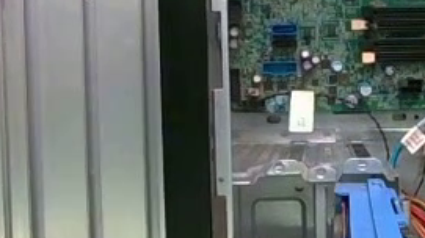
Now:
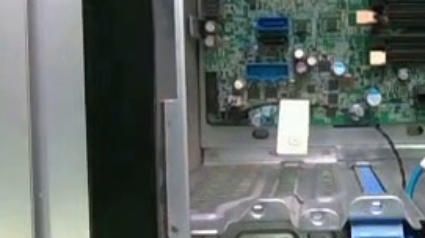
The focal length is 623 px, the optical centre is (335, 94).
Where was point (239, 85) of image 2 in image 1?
[257, 79]
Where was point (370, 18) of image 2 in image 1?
[363, 25]
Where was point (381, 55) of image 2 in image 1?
[371, 55]
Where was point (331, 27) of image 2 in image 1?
[331, 32]
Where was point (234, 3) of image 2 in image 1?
[253, 13]
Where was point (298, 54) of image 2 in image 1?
[305, 54]
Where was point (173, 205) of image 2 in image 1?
[220, 163]
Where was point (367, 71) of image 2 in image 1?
[360, 68]
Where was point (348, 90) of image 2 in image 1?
[345, 83]
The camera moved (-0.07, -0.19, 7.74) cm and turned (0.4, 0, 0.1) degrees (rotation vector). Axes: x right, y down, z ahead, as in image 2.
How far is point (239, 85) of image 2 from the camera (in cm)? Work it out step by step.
Same point in image 1: (257, 79)
Lens distortion: small
Without the rotation = (257, 79) rotated by (-0.4, 0, -0.1) degrees = (257, 83)
Disparity in x = 257 - 239 = 18 px
Pixels from centre = 257 - 335 = -78 px
Depth = (focal length * move right - pixels from centre * move ahead) / disparity = (623 * (-0.07) - (-78) * 7.74) / 18 = (-43.61 - (-603.72)) / 18 = 560.11 / 18 = 31.1 cm
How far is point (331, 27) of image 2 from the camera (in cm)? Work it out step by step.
Same point in image 1: (331, 32)
Lens distortion: small
Without the rotation = (331, 32) rotated by (-0.4, 0, -0.1) degrees = (331, 36)
Disparity in y = 36 - 27 = 9 px, too small to triangulate
Depth by eye ≈ 32.6 cm
